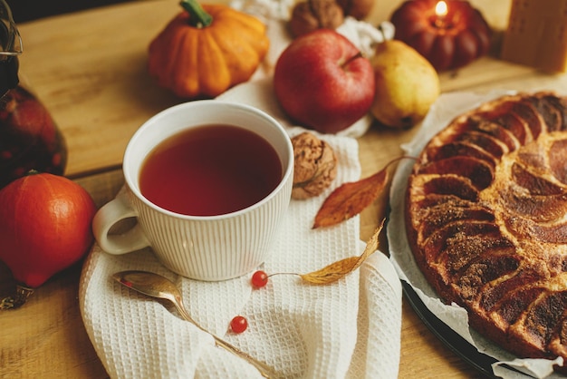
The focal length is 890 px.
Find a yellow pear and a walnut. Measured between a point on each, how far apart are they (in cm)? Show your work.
Yellow pear: pixel (402, 84), depth ≈ 63.6 cm
Walnut: pixel (312, 166), depth ≈ 57.7 cm
Offset across the image ≈ 9.0 cm
Depth offset = 63.6 − 57.7 = 5.9 cm
Distance = √(offset across the image² + depth offset²) = √(9.0² + 5.9²) = 10.8 cm
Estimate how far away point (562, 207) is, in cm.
55.6
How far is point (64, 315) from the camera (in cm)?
54.1
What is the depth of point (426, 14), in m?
0.70
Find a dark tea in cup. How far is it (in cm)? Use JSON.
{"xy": [210, 171], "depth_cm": 54.2}
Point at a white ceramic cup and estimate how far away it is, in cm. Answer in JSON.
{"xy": [199, 232], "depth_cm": 49.6}
